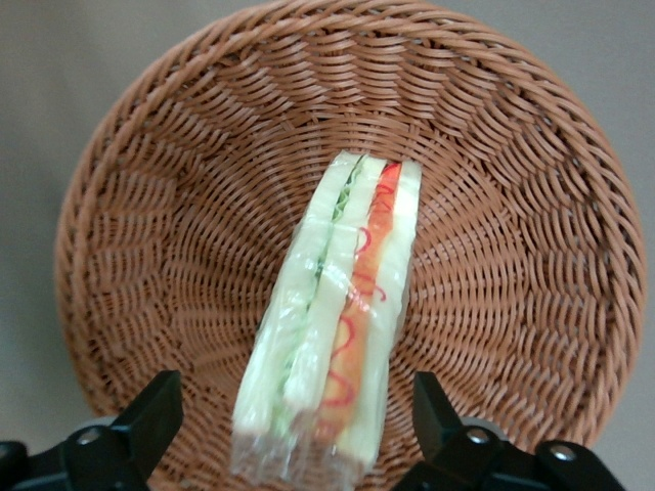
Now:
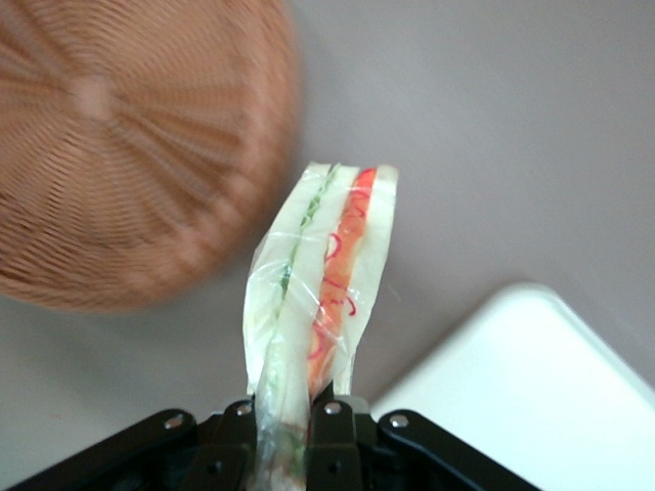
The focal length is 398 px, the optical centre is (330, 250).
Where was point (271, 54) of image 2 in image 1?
[603, 388]
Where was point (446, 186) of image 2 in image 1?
out of view
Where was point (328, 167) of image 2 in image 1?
moved
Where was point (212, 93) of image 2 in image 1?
[472, 343]
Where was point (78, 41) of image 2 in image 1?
hidden
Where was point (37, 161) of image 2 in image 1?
[239, 330]
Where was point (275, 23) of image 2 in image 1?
[625, 360]
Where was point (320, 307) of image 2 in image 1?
moved
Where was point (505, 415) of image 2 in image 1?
out of view
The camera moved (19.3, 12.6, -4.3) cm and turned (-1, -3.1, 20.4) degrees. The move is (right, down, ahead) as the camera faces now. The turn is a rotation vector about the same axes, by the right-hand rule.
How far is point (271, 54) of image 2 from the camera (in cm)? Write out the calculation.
Match in image 1: (603, 388)
Lens distortion: small
Without the rotation = (603, 388) rotated by (1, 3.1, -20.4) degrees = (666, 275)
Shift in x = 666 - 271 = 395 px
Pixels from centre = 666 - 330 = 336 px
Depth = (focal length * move right - pixels from centre * move ahead) / shift = (398 * 19.3 - 336 * (-4.3)) / 395 = (7681.4 - (-1444.8)) / 395 = 9126.2 / 395 = 23.1 cm
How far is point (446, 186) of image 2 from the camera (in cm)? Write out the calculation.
Match in image 1: out of view, so can't triangulate
Depth ~ 29.3 cm
